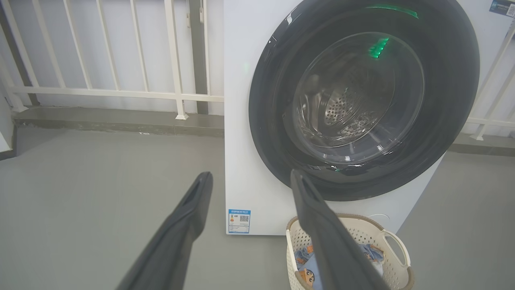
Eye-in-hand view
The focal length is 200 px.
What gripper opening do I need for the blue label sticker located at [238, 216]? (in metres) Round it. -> ~0.06m
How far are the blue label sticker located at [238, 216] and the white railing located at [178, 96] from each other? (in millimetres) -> ~840mm
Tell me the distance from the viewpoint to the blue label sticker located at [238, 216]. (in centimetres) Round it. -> ~58cm
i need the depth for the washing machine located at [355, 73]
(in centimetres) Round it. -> ~44cm
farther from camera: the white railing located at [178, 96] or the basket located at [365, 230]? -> The white railing
